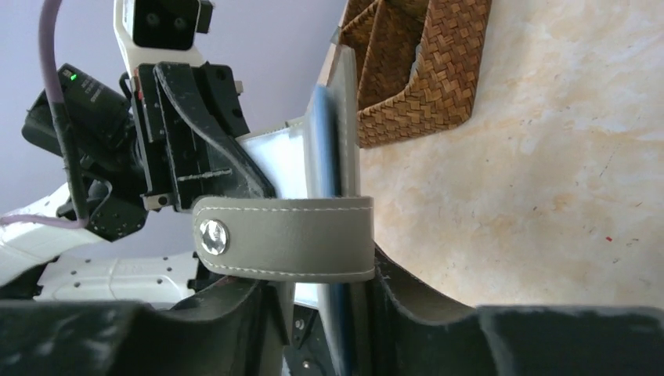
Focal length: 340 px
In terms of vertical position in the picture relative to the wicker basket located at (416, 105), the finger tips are further down.
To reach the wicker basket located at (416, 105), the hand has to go right.
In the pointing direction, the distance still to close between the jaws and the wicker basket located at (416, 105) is 185 mm.
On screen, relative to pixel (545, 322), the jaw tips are higher.
